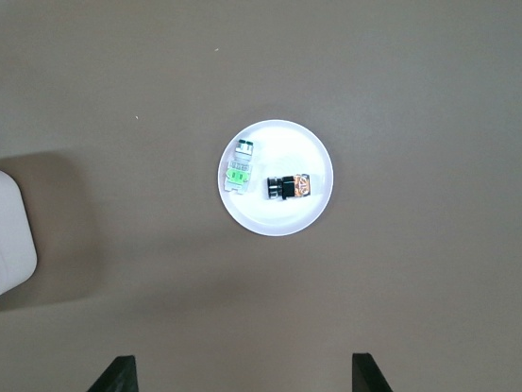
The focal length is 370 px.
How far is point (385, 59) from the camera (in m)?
0.572
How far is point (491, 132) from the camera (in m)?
0.585
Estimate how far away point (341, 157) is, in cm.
59.6
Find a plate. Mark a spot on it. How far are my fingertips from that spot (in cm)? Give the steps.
Where the fingertips would meet: pixel (244, 361), depth ≈ 16.4 cm
Plate: pixel (288, 150), depth ≈ 59.3 cm
Forward = object depth - fingertip depth = 59.3 - 16.4 = 42.9 cm
Right of the fingertips ≈ 4.3 cm
Down from the fingertips ≈ -18.5 cm
Distance = √(forward² + right² + down²) = √(42.9² + 4.3² + (-18.5)²) = 46.9 cm
